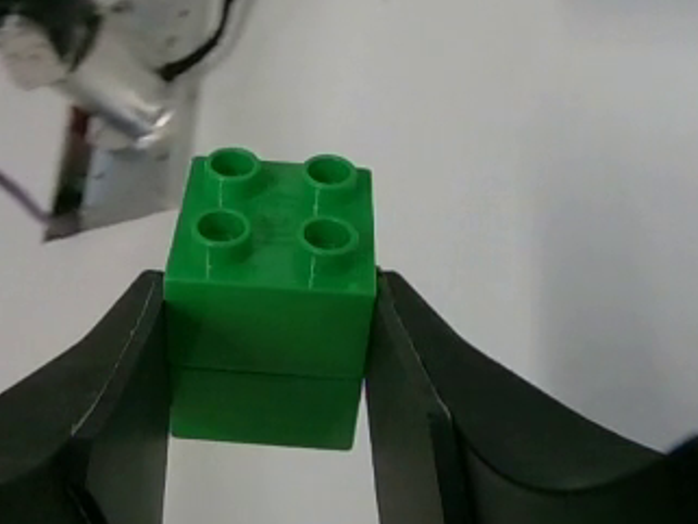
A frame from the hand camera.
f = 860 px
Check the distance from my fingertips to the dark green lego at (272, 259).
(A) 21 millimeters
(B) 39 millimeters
A
